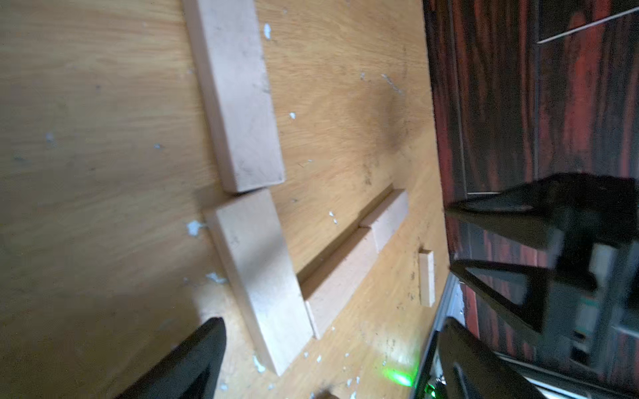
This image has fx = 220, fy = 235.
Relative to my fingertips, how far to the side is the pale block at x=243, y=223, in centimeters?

3.9 centimeters left.

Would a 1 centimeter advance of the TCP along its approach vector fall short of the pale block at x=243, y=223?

Yes.

